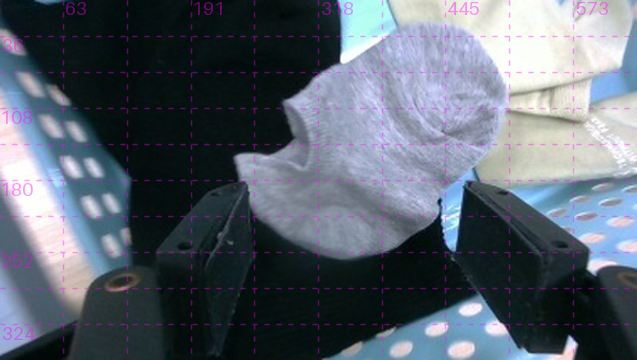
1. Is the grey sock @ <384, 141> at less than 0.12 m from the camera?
No
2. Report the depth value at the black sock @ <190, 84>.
Roughly 0.150 m
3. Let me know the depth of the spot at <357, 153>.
Roughly 0.155 m
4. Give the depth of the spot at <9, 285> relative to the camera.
Roughly 0.080 m
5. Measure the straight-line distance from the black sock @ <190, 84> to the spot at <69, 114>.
Roughly 0.045 m
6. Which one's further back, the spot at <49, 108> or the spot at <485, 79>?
The spot at <485, 79>
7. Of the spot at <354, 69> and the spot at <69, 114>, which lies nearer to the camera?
The spot at <69, 114>
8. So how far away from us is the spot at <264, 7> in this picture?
Roughly 0.152 m
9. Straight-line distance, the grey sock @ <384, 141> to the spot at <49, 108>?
Roughly 0.129 m
